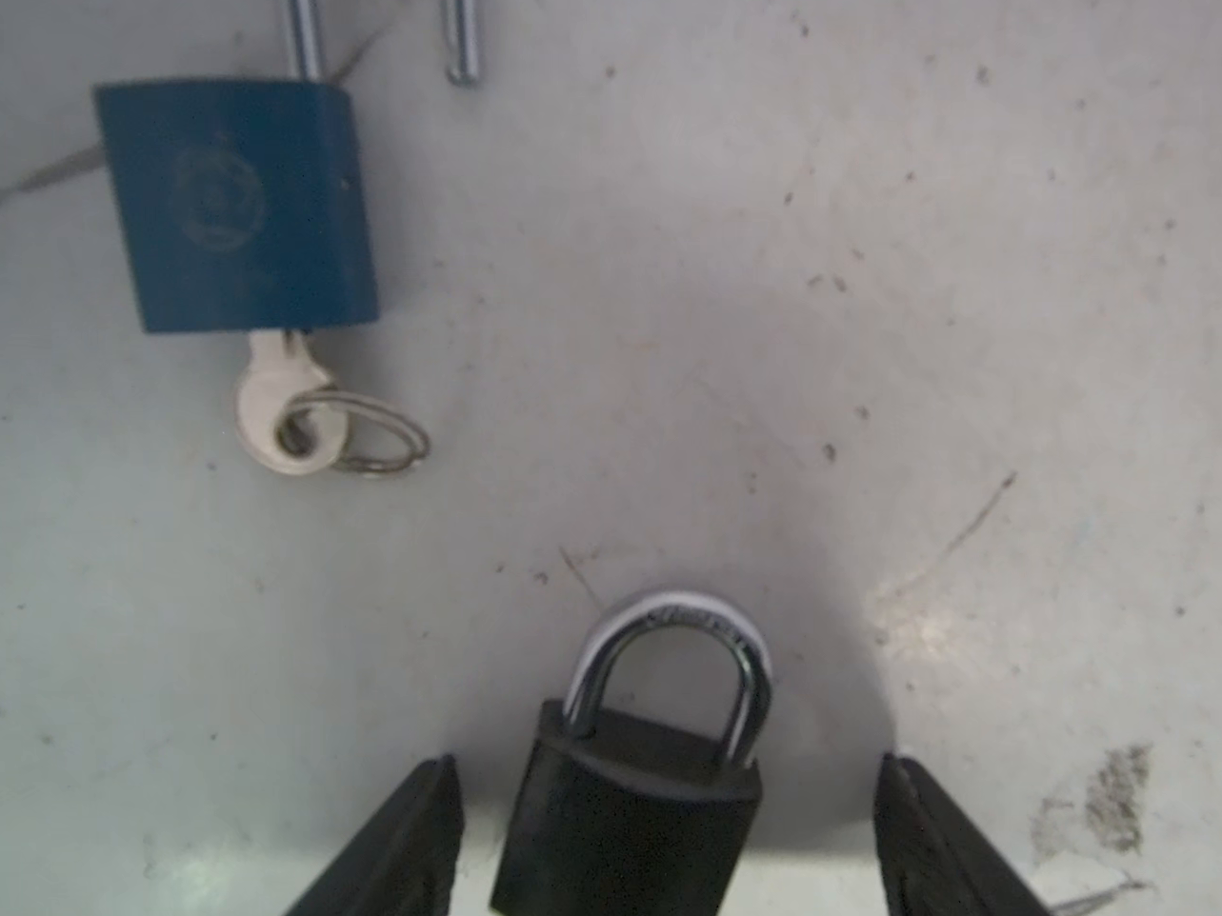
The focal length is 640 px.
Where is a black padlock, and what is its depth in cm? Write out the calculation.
Pixel: (637, 802)
Endpoints: (535, 743), (758, 804)
Apparent size = sqrt((758 - 535)**2 + (804 - 743)**2) = 231 px
Real size ~ 3.1 cm
Depth = focal length * real size / apparent size = 640 * 3.1 / 231 = 8.6 cm
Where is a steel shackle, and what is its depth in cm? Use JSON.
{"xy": [669, 607], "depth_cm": 8.9}
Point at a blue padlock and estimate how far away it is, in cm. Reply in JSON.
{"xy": [230, 154], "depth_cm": 6.7}
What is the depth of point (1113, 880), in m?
0.10
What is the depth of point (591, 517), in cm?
8.8
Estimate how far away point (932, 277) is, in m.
0.08
